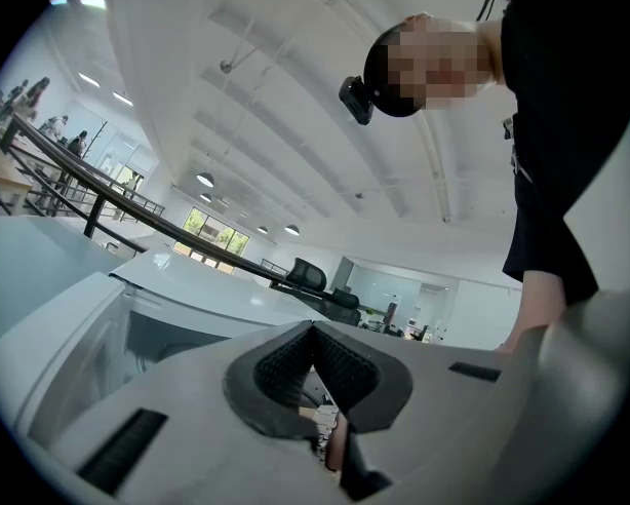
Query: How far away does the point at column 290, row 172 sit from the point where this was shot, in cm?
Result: 411.2cm
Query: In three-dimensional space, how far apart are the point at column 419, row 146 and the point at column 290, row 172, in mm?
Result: 3272mm
